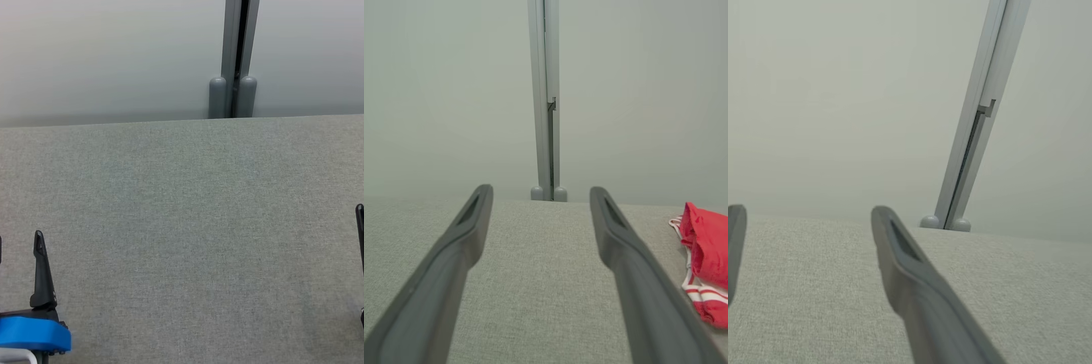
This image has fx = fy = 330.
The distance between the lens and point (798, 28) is 0.575 m.
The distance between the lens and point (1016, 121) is 0.727 m.
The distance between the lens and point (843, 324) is 0.258 m.
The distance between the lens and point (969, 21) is 0.637 m.
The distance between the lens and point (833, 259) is 0.340 m.
